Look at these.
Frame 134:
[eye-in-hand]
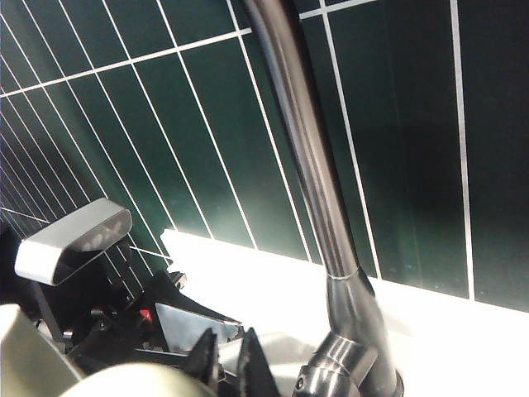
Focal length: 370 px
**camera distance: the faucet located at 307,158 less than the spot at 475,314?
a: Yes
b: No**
a

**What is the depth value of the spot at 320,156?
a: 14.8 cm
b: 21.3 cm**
b

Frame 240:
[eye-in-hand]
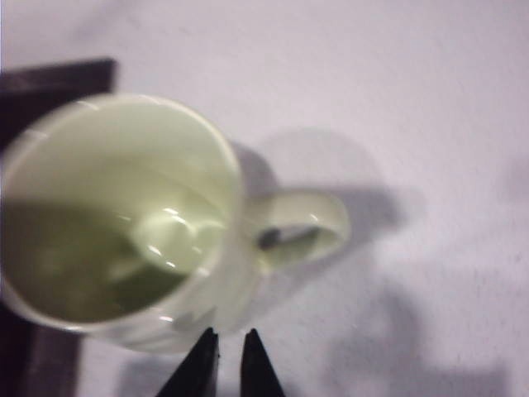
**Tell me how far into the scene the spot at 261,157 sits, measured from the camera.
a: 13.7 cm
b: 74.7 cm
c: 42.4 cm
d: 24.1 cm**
d

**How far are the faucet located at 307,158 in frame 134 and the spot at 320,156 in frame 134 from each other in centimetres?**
0.7 cm

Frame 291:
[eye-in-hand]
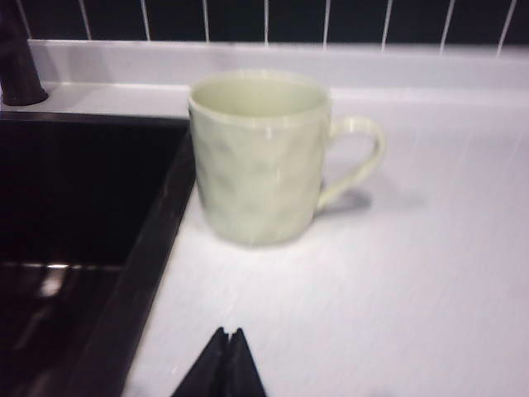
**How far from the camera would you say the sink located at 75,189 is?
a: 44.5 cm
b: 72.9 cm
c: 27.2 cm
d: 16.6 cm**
a

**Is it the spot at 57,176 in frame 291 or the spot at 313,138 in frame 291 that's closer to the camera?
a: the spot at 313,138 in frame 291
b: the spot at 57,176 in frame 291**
a

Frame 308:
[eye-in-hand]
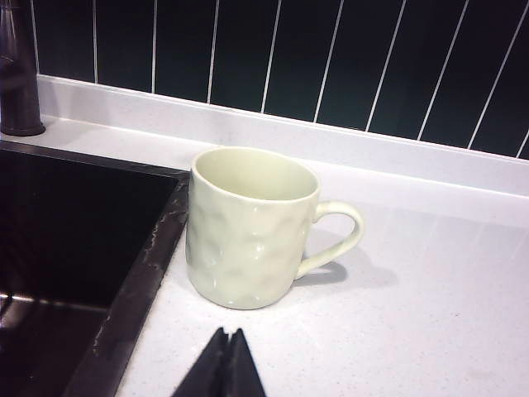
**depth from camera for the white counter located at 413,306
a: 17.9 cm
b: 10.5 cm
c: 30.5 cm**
c

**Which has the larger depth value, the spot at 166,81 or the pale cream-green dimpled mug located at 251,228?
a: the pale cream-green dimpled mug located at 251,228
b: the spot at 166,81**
b

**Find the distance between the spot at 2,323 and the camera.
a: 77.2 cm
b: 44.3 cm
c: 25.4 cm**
b

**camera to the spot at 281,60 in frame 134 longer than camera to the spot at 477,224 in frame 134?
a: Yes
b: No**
b

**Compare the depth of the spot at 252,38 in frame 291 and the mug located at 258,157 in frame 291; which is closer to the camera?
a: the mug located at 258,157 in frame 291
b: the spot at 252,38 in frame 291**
a

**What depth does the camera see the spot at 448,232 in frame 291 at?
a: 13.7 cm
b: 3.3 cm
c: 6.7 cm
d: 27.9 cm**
d

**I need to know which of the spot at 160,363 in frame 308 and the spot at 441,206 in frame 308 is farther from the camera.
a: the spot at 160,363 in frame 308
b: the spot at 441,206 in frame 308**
b

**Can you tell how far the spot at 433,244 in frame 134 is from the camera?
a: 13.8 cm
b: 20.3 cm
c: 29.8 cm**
c

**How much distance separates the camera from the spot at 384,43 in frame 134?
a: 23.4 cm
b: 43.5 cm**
a

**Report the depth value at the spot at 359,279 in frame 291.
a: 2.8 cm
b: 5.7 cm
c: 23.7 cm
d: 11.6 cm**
c

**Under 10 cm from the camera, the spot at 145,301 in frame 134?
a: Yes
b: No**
b

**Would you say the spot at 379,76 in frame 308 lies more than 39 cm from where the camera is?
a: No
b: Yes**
b

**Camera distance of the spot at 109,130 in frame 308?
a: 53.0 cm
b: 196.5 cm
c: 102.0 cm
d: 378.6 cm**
a

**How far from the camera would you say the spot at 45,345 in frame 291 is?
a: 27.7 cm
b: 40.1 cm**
b

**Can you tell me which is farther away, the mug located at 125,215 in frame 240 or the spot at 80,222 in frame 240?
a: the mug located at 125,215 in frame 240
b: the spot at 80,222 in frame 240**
a

